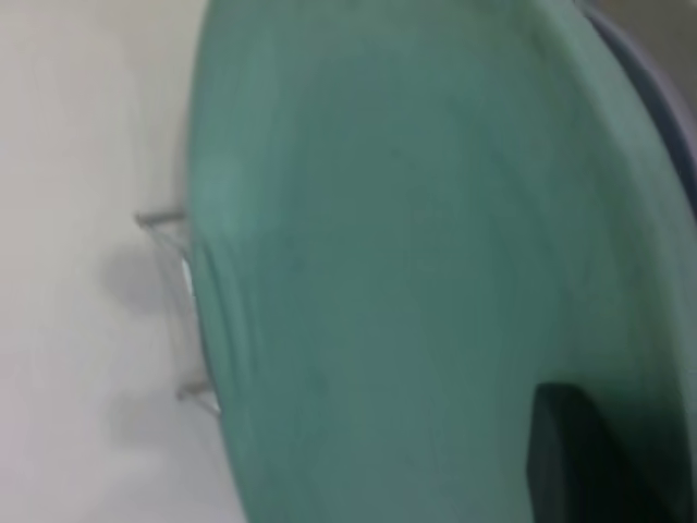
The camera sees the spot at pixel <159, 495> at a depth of thirty-four centimetres.
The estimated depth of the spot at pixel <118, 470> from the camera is thirty-three centimetres.
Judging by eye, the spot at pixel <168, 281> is thirty-four centimetres from the camera.
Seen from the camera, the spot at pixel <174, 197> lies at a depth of thirty-four centimetres.
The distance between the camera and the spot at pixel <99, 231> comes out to thirty-three centimetres.
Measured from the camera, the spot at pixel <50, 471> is thirty-two centimetres away.
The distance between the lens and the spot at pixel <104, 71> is thirty-three centimetres.
